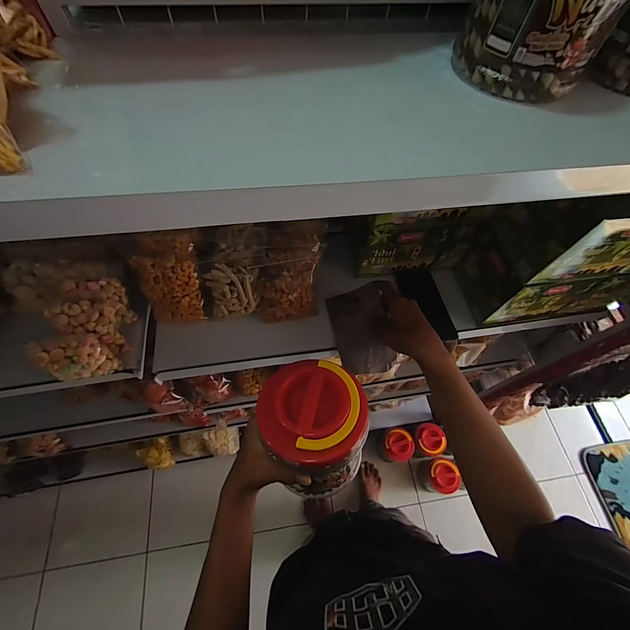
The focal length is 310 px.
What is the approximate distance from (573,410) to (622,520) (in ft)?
1.740

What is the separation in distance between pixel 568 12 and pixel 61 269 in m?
0.699

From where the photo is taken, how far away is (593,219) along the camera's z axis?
0.379 metres

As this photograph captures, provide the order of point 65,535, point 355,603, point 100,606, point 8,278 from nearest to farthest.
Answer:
point 355,603, point 8,278, point 100,606, point 65,535

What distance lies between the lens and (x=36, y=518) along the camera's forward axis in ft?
4.589

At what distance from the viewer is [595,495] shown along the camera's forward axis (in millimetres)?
1585

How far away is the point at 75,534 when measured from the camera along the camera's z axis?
1478mm

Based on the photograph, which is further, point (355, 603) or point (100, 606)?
point (100, 606)

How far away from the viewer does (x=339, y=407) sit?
1.269 ft

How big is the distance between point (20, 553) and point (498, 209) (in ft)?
7.245

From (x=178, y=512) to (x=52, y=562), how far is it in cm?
56.4

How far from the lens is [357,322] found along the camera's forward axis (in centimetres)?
57.3

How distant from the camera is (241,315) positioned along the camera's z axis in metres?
0.569

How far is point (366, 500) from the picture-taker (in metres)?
1.407

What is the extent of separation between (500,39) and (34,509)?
213.2 cm

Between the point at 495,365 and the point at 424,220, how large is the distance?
706 mm

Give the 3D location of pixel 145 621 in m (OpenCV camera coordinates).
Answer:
(-0.692, 1.254, 1.273)

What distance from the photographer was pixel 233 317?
0.569 meters

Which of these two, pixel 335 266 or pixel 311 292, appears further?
pixel 335 266

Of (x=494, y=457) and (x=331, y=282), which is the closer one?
(x=494, y=457)

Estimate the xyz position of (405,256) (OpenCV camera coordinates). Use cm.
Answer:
(17.5, -11.2, 60.3)

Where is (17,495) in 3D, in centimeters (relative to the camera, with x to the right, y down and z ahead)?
(-128.9, 78.1, 135.1)

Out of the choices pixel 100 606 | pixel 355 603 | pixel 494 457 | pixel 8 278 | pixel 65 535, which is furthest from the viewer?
pixel 65 535
